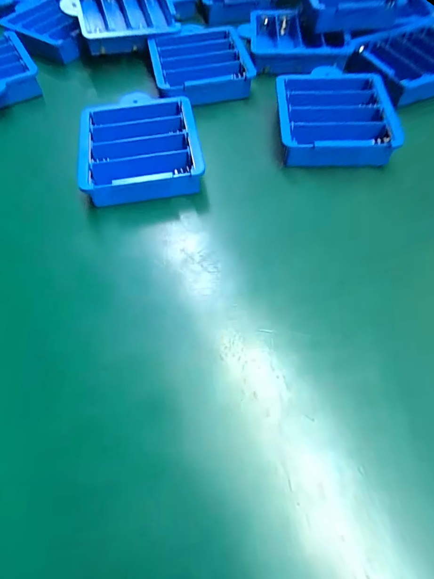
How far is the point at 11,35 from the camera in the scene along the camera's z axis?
0.804ft

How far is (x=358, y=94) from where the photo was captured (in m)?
0.197

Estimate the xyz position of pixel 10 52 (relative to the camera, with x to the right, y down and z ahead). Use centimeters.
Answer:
(-14.4, -16.6, 24.0)

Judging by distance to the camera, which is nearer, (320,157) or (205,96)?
(320,157)

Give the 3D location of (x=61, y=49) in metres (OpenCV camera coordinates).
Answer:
(-0.112, -0.174, 0.249)

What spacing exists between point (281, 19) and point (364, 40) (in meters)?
0.063

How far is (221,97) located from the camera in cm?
22.2

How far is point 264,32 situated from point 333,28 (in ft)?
0.181

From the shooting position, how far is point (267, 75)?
232 mm

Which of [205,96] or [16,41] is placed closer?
[205,96]

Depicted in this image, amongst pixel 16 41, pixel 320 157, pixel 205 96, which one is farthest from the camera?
pixel 16 41

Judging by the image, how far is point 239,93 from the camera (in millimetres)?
220

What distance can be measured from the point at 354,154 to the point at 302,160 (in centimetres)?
2.7

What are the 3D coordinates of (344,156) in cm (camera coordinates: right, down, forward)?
(6.8, -7.1, 18.3)

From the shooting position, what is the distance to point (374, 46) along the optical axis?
0.751 ft

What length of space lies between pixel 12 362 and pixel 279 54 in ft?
3.412

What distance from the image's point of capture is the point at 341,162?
0.186 m

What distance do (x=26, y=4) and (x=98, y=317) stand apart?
73.7 cm

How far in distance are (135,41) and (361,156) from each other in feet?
0.590

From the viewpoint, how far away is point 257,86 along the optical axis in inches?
9.11

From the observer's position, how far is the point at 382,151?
18.2 centimetres

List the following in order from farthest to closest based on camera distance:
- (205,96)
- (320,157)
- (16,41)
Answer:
(16,41)
(205,96)
(320,157)
